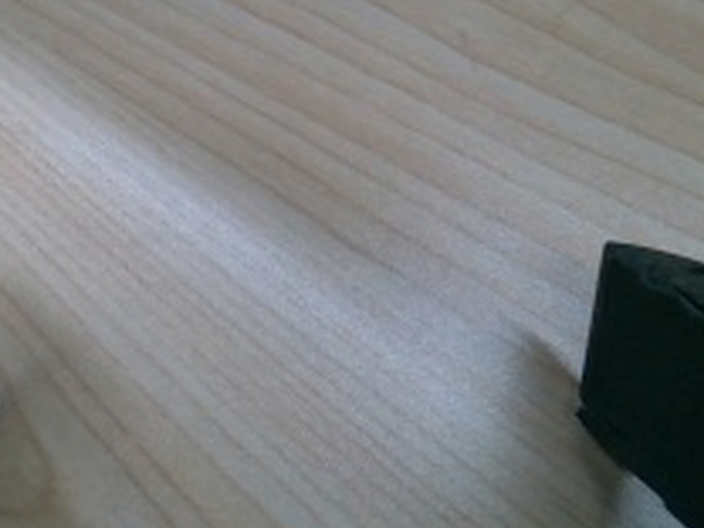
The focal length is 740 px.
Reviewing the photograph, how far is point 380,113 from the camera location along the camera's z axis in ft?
0.419

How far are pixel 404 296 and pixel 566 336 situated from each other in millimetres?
24

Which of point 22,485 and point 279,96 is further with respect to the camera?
point 279,96

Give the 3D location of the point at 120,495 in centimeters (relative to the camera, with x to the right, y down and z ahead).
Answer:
(-3.0, 3.0, 9.4)

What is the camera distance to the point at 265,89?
0.415ft

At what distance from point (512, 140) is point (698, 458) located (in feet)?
0.209

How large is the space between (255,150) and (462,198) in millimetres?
34

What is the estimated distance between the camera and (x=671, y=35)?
145 millimetres

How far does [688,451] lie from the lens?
81 millimetres

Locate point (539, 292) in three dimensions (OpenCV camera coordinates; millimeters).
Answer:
(27, 4, 117)

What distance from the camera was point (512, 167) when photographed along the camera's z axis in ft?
0.416

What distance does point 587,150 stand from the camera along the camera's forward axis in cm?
13.0

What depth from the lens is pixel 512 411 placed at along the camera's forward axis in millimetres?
108

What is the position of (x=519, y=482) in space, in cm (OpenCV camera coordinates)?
(2.1, 2.9, 10.4)

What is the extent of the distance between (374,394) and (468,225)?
0.106 ft

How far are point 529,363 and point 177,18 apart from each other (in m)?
0.084

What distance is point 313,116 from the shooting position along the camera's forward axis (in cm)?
12.5

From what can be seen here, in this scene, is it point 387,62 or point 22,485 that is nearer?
point 22,485

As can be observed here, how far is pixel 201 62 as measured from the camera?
0.127 meters

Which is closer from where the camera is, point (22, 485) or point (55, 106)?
point (22, 485)
